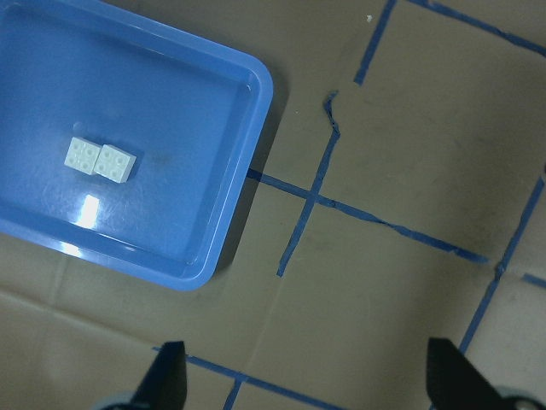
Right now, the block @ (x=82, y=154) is 36.8 cm from the gripper tips.
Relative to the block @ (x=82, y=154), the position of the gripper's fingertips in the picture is lower.
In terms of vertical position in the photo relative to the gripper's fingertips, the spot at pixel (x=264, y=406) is further down.
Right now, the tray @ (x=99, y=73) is 40.2 cm from the gripper tips.
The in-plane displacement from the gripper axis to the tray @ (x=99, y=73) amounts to 20.7 cm to the left and 17.2 cm up.
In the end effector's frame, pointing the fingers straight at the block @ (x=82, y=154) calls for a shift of 22.2 cm to the left and 8.2 cm up.
